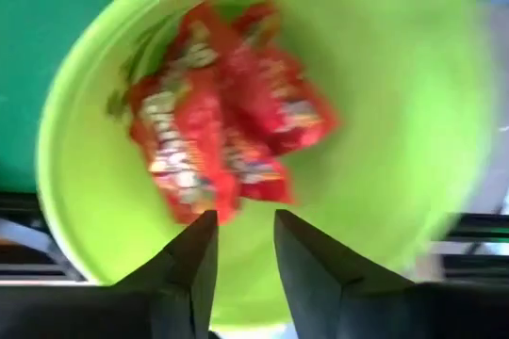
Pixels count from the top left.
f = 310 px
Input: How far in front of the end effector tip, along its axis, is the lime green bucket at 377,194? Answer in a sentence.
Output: Depth-wise, along the approach, the lime green bucket at 377,194 lies in front of the fingers by 28 millimeters.
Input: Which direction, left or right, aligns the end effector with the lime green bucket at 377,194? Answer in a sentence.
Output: For alignment with the lime green bucket at 377,194, the direction of travel is right.
